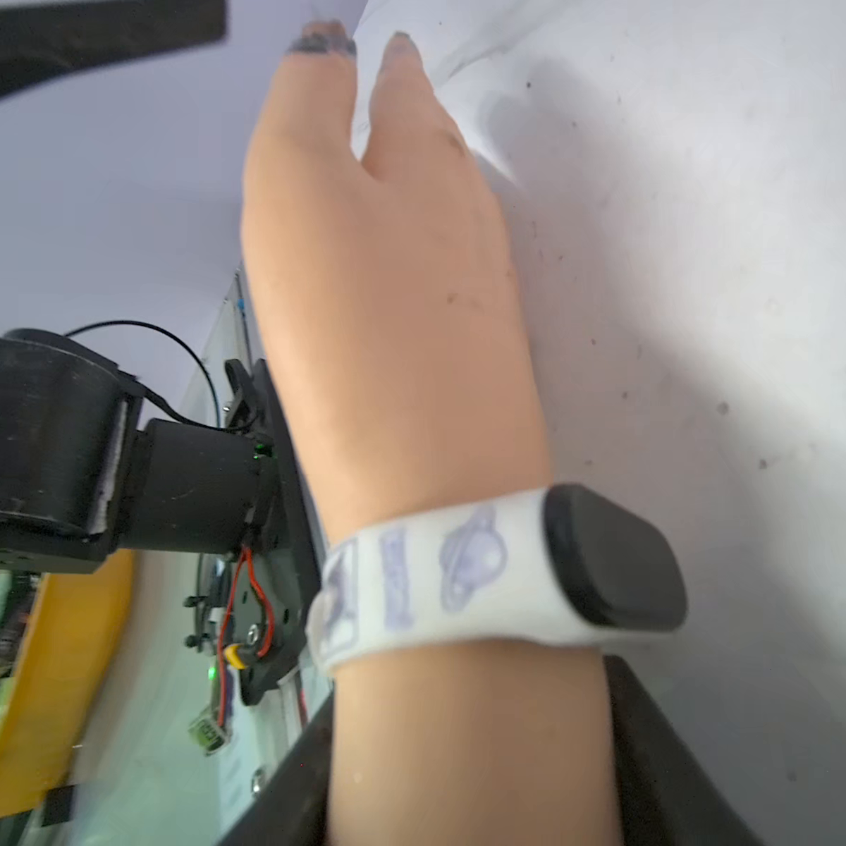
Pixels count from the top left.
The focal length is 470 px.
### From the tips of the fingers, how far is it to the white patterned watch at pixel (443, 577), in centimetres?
~4.4 centimetres

